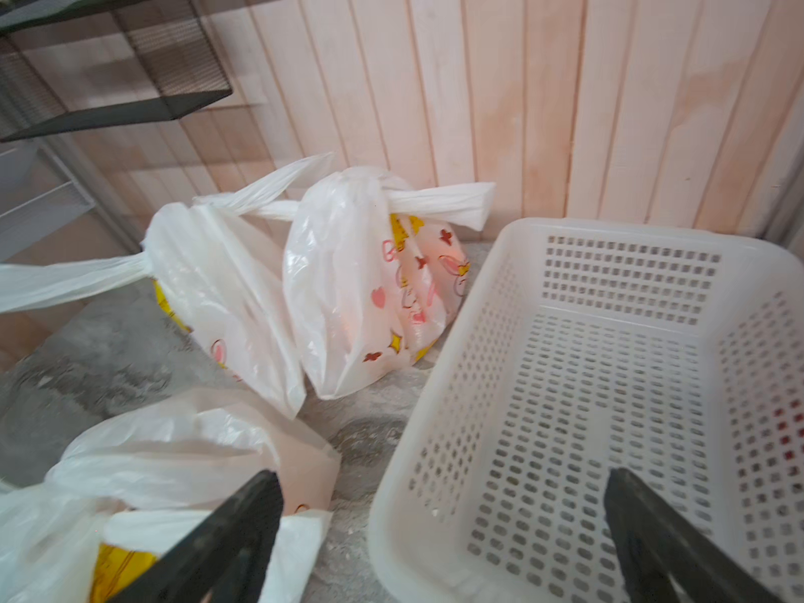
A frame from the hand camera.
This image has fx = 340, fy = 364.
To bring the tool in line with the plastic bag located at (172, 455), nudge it left.
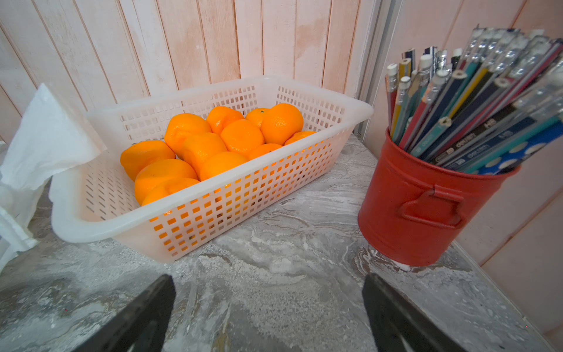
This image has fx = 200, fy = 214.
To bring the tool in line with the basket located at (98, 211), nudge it left.
